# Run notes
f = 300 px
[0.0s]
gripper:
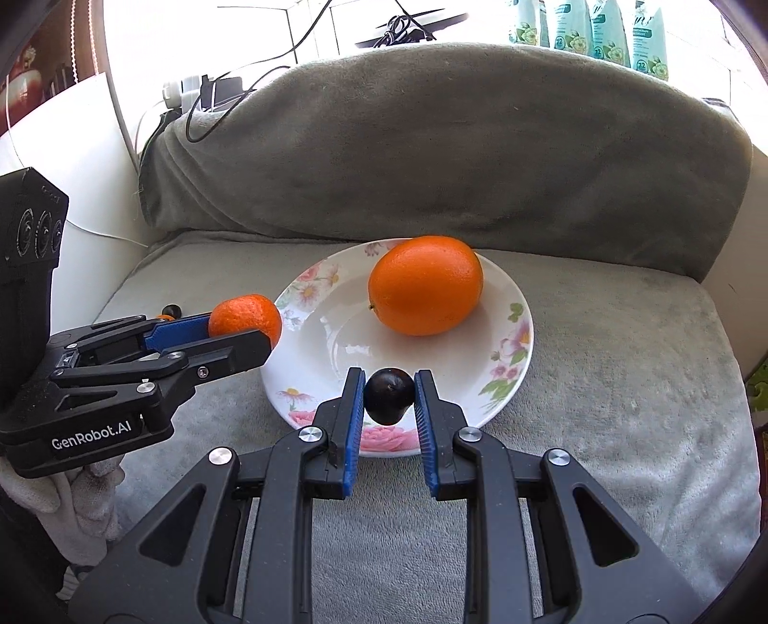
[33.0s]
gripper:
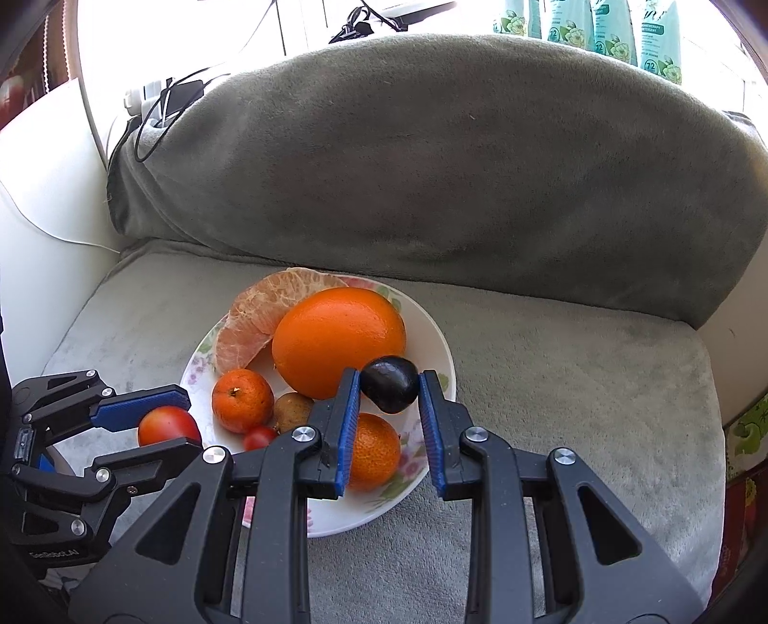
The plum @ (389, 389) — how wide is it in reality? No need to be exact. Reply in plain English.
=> The plum @ (389, 389) is approximately 0.02 m in width.
